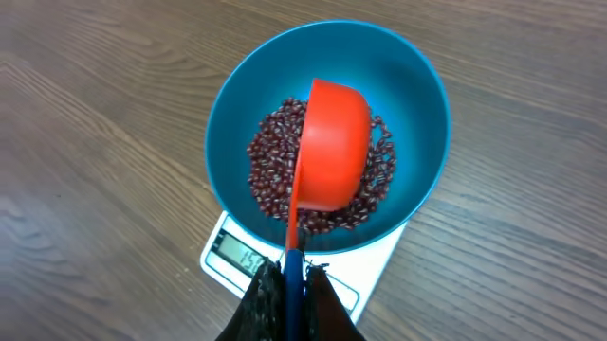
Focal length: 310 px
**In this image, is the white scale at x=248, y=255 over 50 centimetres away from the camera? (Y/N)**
N.

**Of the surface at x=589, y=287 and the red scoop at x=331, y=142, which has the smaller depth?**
red scoop at x=331, y=142

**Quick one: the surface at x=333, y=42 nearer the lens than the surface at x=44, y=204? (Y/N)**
Y.

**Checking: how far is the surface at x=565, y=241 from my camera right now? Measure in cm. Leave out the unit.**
23.9

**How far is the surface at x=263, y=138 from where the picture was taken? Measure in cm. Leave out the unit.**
26.8

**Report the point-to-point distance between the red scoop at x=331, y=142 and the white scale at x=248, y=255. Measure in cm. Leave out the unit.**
19.3

